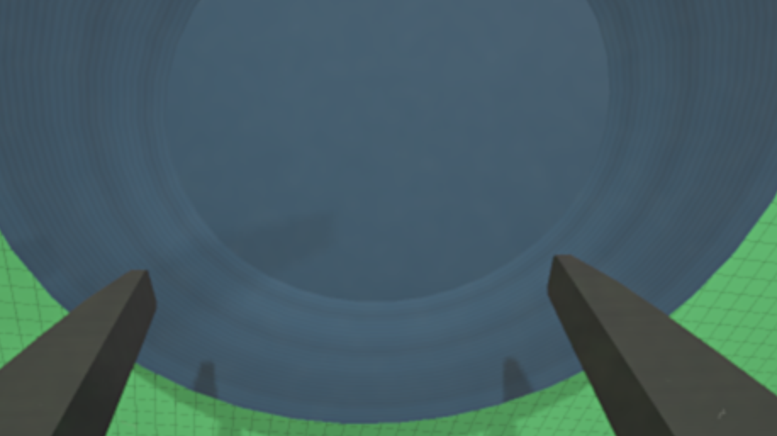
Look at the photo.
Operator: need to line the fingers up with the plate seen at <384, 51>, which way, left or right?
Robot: Right.
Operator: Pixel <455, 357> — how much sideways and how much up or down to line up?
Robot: Right by 4 cm; down by 7 cm.
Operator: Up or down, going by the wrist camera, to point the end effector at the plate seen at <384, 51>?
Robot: Up.
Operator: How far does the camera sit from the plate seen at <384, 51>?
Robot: Approx. 14 cm.
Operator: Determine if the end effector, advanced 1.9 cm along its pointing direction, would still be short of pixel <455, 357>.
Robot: Yep.
